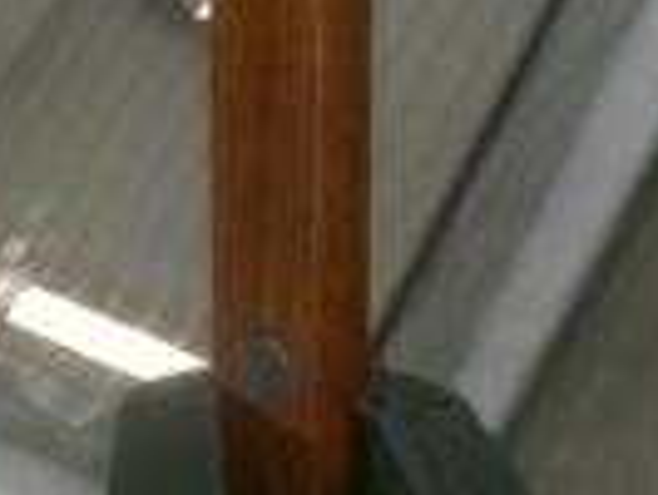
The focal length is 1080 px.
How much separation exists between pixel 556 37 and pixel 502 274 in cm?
6.7

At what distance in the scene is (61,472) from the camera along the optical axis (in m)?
0.24

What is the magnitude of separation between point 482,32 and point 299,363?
211 mm

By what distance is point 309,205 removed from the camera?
8.9 cm

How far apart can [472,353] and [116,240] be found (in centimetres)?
9.2

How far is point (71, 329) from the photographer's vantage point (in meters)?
0.26

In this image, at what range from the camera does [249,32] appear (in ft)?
0.29

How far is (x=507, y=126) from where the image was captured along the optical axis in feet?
0.89

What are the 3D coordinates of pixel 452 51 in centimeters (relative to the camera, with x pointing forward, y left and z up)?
(28.5, -3.0, 4.8)

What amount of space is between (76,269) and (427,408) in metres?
0.19

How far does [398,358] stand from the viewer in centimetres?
24.4

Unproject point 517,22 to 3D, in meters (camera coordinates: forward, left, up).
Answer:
(0.287, -0.046, 0.055)

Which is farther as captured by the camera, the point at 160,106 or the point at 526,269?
the point at 160,106

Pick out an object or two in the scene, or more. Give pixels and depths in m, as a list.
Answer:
- knife (289, 259): 0.089 m

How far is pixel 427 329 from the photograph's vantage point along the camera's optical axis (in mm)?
248

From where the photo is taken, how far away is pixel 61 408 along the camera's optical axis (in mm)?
246

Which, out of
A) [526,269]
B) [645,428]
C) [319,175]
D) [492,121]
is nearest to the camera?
[319,175]
